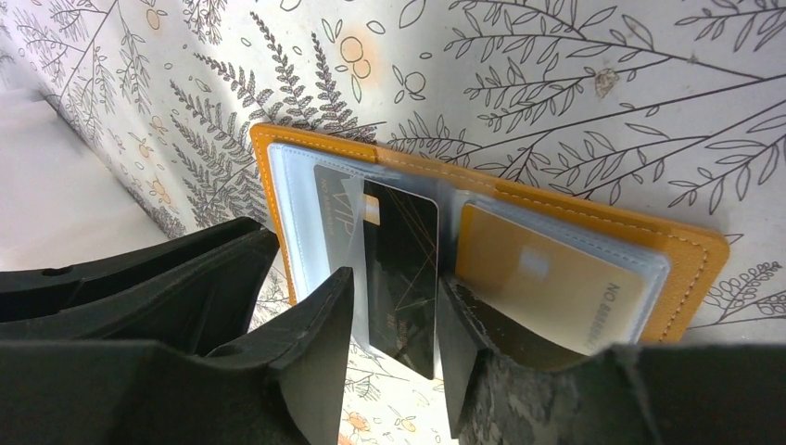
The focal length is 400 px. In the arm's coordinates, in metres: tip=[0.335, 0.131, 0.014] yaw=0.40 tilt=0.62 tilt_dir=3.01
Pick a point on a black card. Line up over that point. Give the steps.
Black card: pixel (400, 269)
Where the gripper would land: (396, 274)
Error right in the image ≈ 0.001 m
Error up in the image ≈ 0.003 m
Image right, in the arm's axes = (cos(yaw), sin(yaw)) = (cos(0.40), sin(0.40)) = (0.921, 0.389)
Image up, in the arm's axes = (-sin(yaw), cos(yaw)) = (-0.389, 0.921)
Move = error right * image right + error up * image up = 0.001 * (0.921, 0.389) + 0.003 * (-0.389, 0.921) = (0.000, 0.003) m
New position = tip + move = (0.335, 0.131) + (0.000, 0.003) = (0.335, 0.134) m
Distance to move = sqrt(0.000^2 + 0.003^2) = 0.003 m
Lined up before the move (within 0.02 m)? 0.003 < 0.02, so yes
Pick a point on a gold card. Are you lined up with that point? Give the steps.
Gold card: pixel (547, 278)
Where the gripper would land: (396, 274)
Error right in the image ≈ 0.051 m
Error up in the image ≈ 0.021 m
Image right, in the arm's axes = (cos(yaw), sin(yaw)) = (cos(0.40), sin(0.40)) = (0.921, 0.389)
Image up, in the arm's axes = (-sin(yaw), cos(yaw)) = (-0.389, 0.921)
Move = error right * image right + error up * image up = 0.051 * (0.921, 0.389) + 0.021 * (-0.389, 0.921) = (0.039, 0.039) m
New position = tip + move = (0.335, 0.131) + (0.039, 0.039) = (0.374, 0.170) m
Distance to move = sqrt(0.039^2 + 0.039^2) = 0.055 m
Lined up (within 0.02 m)? 0.055 >= 0.02, so no
